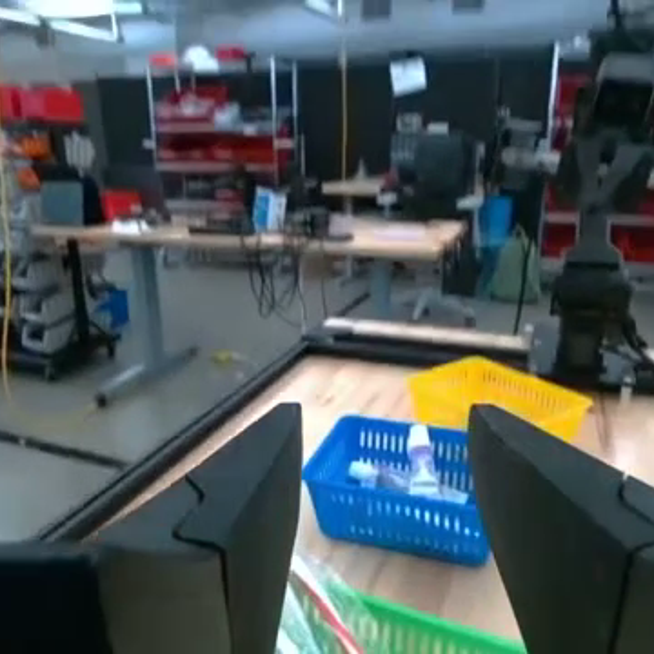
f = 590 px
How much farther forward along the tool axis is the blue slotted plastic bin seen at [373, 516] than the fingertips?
about 26.1 cm

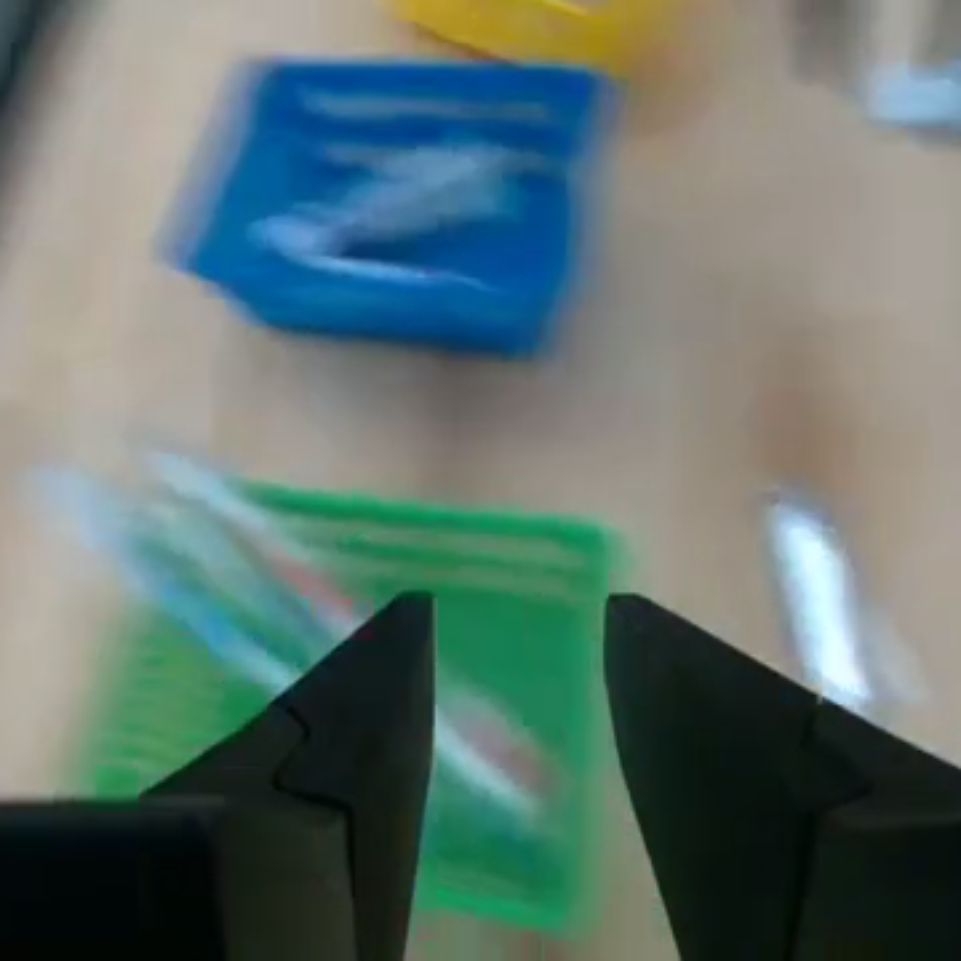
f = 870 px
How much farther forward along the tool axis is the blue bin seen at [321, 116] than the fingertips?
about 31.9 cm

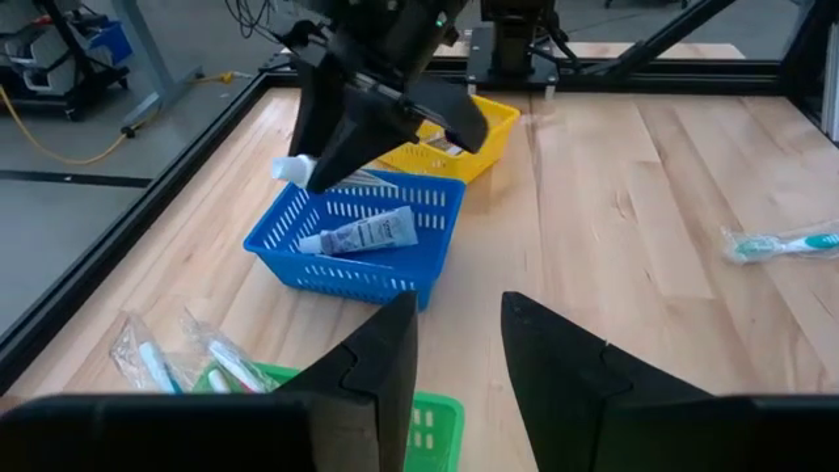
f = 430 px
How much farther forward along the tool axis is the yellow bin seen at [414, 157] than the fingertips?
about 34.0 cm

